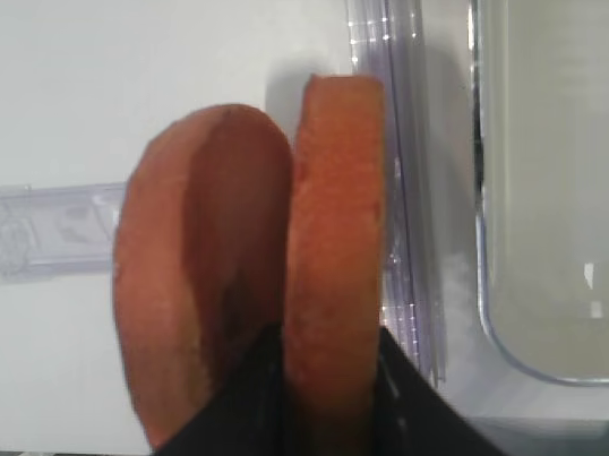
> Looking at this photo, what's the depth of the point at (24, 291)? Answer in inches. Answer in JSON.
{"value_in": 9.1}
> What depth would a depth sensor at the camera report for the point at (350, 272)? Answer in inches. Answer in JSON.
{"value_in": 3.5}
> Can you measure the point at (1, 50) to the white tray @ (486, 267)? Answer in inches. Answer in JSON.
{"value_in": 7.1}
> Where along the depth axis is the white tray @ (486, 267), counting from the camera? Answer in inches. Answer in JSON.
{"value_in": 7.3}
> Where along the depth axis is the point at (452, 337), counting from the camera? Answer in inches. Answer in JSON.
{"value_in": 7.9}
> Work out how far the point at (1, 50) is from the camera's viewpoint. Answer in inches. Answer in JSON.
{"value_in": 7.6}
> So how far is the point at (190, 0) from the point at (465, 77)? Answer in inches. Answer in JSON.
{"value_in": 3.5}
